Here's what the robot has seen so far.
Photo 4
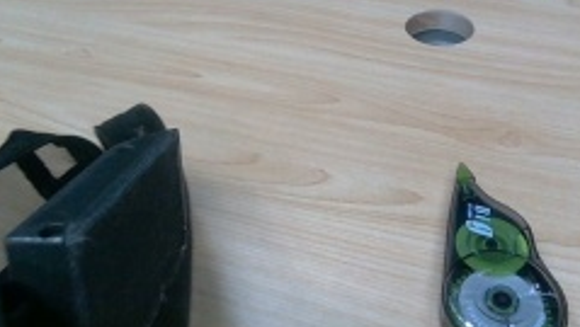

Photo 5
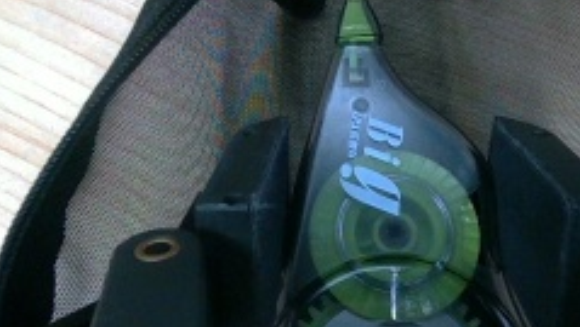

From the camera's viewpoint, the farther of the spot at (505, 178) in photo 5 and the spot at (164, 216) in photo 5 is the spot at (164, 216) in photo 5.
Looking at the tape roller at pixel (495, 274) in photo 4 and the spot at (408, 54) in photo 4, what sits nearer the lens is the tape roller at pixel (495, 274) in photo 4.
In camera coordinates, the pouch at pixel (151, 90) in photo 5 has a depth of 16.9 cm.
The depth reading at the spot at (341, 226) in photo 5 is 8.1 cm.
